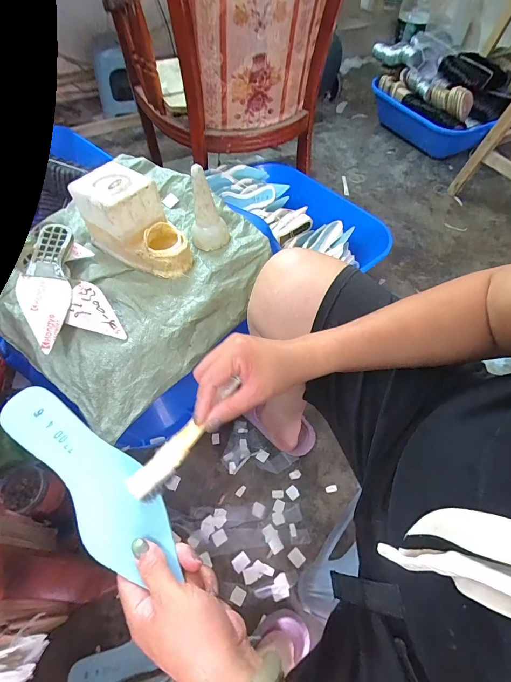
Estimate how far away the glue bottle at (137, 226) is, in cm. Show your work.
Edges: (107, 163), (173, 278)
Physical size parallel to the image plane ≈ 23.4 cm
Apparent size = √((173 − 107)² + (278 − 163)²) = 133 px
Focal length ≈ 340 px
Distance = focal length × physical size ÷ apparent size = 340 × 23.4 ÷ 133 = 59.8 cm
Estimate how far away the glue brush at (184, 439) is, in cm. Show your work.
Edges: (130, 493), (241, 382)
Physical size parallel to the image plane ≈ 15.2 cm
Apparent size = √((241 − 130)² + (493 − 382)²) = 157 px
Distance = focal length × physical size ÷ apparent size = 340 × 15.2 ÷ 157 = 32.9 cm
